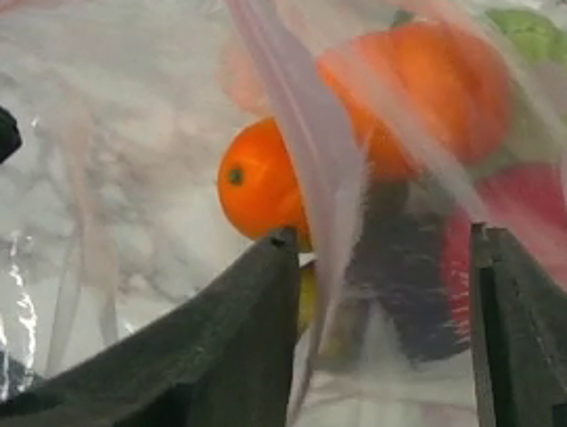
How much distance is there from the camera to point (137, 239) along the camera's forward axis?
1.848ft

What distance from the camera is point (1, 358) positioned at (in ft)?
2.040

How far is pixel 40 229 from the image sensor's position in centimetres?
61.5

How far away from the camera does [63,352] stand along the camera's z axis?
1.935 ft

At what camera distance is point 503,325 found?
10.6 cm

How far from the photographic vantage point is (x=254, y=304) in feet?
0.355

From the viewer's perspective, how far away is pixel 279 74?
0.455ft

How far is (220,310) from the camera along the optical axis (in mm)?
105

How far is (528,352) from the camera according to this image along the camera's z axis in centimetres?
8.8
